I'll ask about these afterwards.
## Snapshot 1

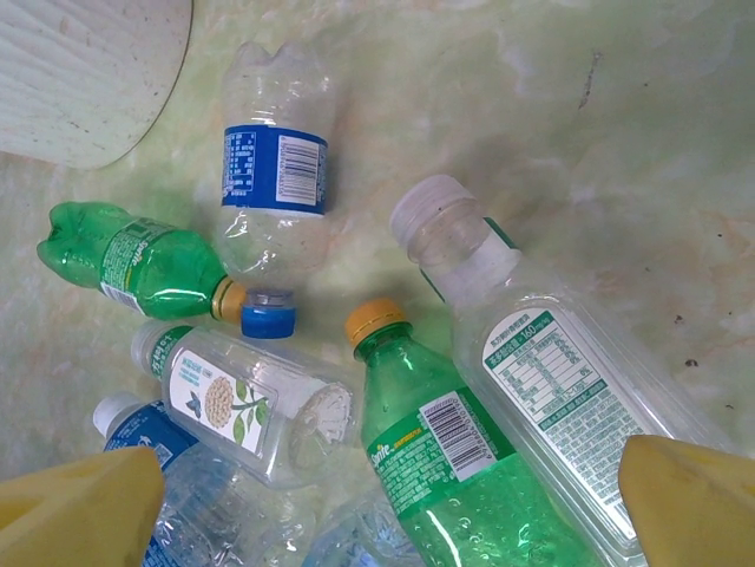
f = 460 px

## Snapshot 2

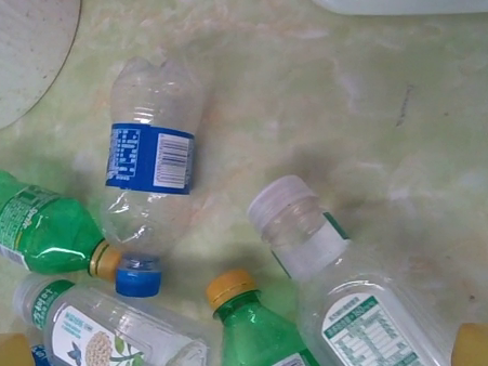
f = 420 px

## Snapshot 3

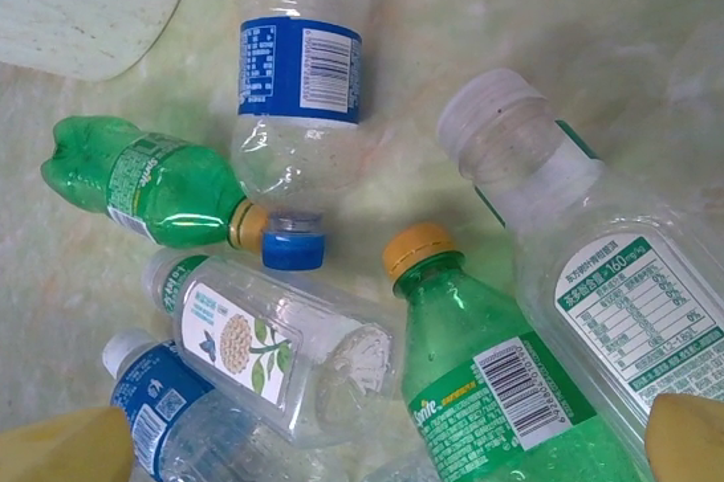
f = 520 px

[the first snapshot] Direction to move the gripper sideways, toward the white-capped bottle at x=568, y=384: right.
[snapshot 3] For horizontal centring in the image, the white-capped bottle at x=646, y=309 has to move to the left.
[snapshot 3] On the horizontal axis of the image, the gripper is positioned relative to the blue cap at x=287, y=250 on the right.
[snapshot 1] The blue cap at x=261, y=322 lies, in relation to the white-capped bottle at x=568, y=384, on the left side of it in the image.
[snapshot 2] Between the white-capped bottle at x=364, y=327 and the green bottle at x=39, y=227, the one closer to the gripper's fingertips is the white-capped bottle.
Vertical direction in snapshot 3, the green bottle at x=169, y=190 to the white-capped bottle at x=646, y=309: down.
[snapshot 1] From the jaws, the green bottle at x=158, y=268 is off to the left as seen in the photo.
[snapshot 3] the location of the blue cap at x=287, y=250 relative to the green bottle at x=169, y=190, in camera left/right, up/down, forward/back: 0.067 metres right, 0.031 metres down and 0.029 metres back
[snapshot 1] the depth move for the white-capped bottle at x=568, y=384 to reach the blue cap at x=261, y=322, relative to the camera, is farther
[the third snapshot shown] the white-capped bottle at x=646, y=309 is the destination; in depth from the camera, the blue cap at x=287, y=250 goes closer
